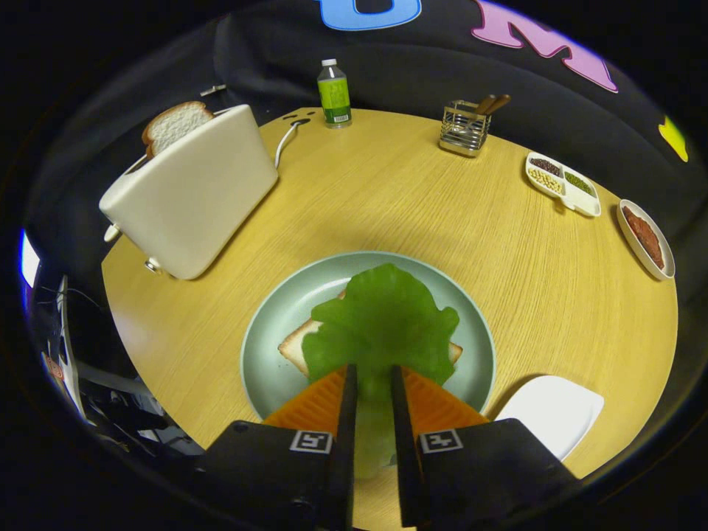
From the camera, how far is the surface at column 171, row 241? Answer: 7.8 inches
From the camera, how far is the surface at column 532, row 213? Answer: 10.3 inches
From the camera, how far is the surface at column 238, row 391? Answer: 7.1 inches
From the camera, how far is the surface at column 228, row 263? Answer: 10.5 inches
